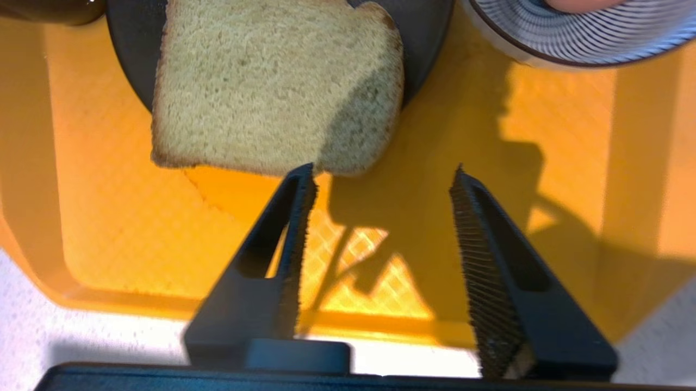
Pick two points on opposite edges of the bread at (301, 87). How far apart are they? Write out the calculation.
True span ≈ 13.7 cm
Endpoints: (155, 86), (402, 88)
Span in pixels = √((402 − 155)² + (88 − 86)²) = 247 px
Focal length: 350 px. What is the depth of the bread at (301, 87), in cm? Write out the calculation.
Depth = focal length × true span ÷ span in pixels = 350 × 13.7 ÷ 247 = 19.4 cm
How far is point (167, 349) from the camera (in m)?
0.26
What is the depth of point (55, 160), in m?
0.25
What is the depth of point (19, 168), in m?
0.23
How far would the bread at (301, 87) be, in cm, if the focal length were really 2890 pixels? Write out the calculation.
Depth = focal length × true span ÷ span in pixels = 2890 × 13.7 ÷ 247 = 160.3 cm
